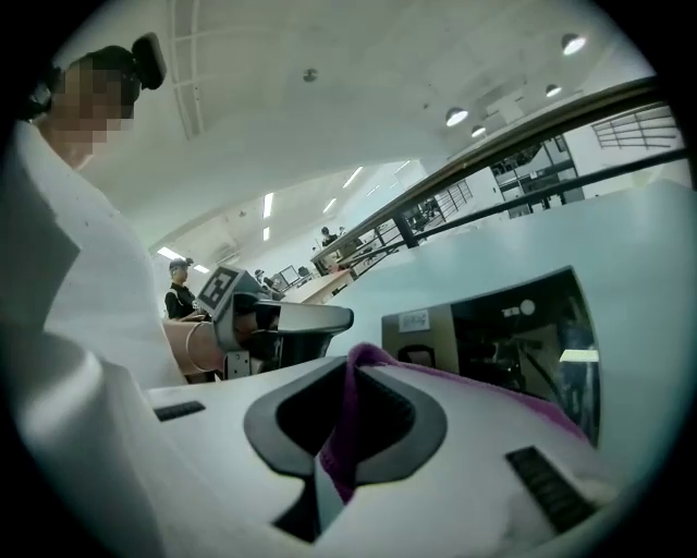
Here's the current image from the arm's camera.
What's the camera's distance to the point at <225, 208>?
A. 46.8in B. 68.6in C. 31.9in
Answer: B.
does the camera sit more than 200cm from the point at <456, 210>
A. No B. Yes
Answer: B.
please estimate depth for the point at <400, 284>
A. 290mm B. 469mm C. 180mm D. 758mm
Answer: B.
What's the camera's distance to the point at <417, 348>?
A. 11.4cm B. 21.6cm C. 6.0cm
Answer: A.
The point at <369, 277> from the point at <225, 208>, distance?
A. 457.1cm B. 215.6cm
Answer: B.
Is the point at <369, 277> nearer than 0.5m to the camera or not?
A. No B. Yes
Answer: A.
